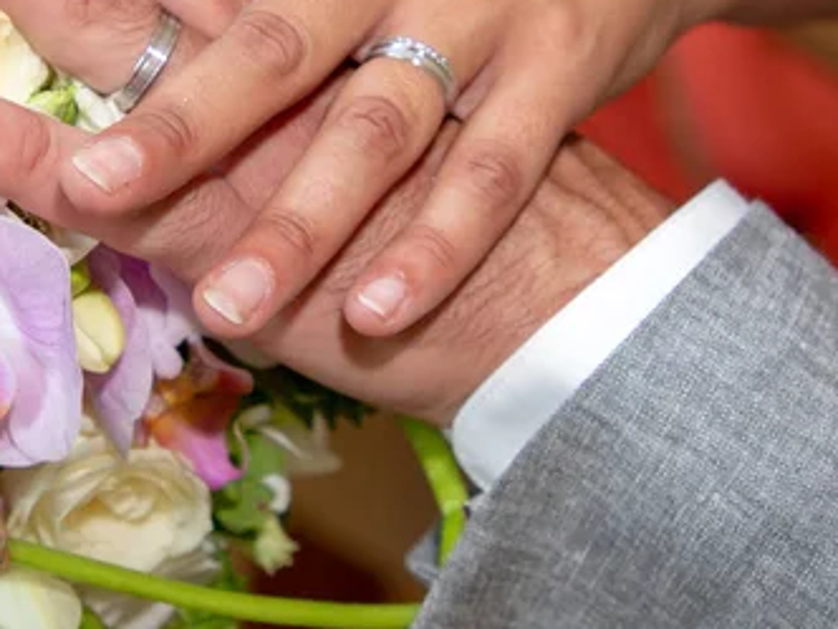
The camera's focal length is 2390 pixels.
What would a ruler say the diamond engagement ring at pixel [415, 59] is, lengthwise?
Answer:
2.0 centimeters
